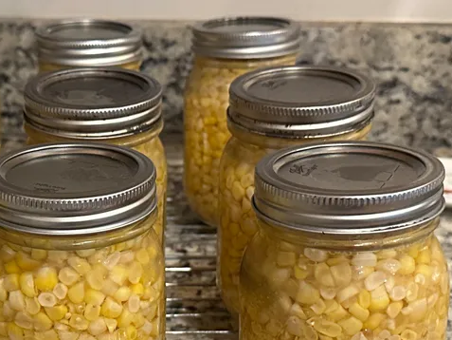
Quick one: depth of the glass jar seen at 344,309?
approx. 0.494 meters
What's the physical length of the metal canning lid seen at 349,188?
approx. 0.072 meters
the depth at the metal canning lid seen at 349,188?
approx. 0.497 meters
